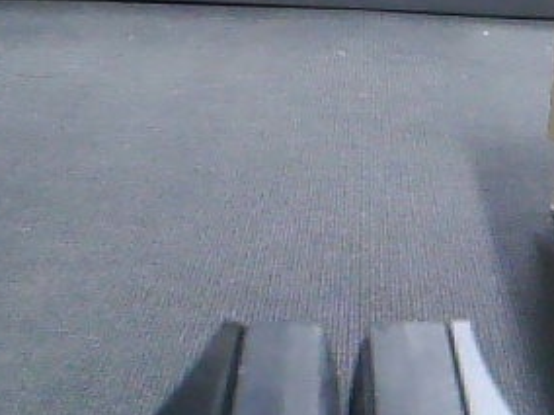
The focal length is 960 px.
100 cm — is the spot at [455, 115] closer than that to the camera? True or false?
=> True.
If I drew a straight line from the spot at [0, 339] to the spot at [326, 65], how long would it be?
=> ~45.8 cm.
Which is more close to camera, the spot at [531, 367] or the spot at [116, 12]?
=> The spot at [531, 367].
